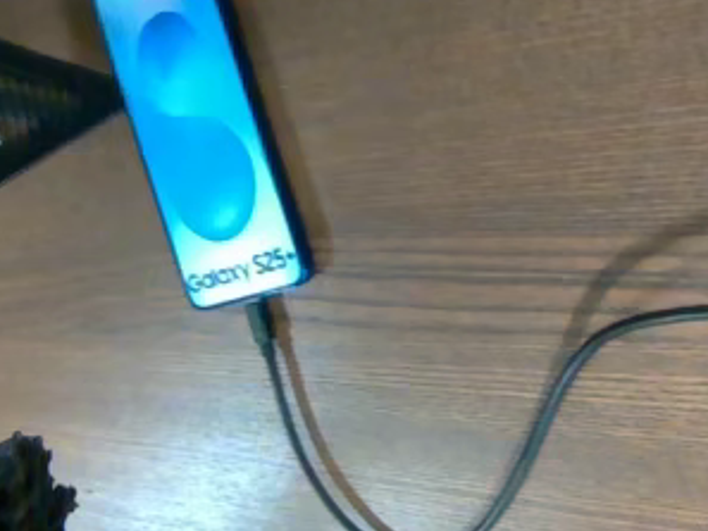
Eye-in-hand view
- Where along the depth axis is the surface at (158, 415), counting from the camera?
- Approx. 414 mm.
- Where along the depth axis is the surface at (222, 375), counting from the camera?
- Approx. 380 mm.
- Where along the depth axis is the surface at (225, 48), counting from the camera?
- Approx. 320 mm.
